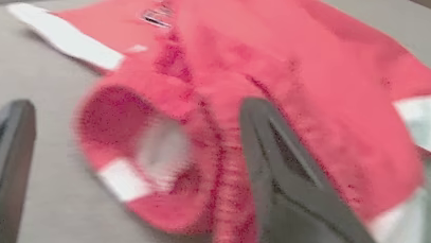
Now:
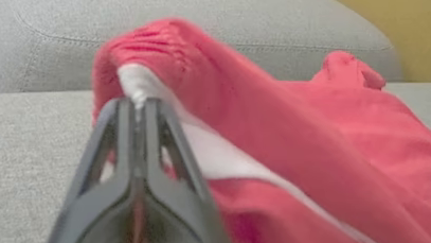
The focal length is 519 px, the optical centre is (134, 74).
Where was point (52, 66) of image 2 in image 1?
out of view
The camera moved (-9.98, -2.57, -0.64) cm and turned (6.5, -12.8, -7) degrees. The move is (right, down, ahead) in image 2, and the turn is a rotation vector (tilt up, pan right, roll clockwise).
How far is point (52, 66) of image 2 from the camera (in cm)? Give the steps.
Same point in image 1: out of view, so can't triangulate
Depth by eye ≈ 57.2 cm
